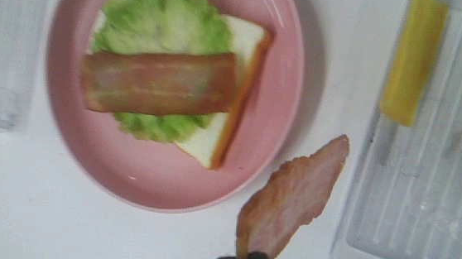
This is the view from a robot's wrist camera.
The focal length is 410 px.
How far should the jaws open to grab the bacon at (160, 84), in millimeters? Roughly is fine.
about 43 mm

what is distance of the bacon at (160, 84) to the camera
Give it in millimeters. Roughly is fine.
about 300 mm

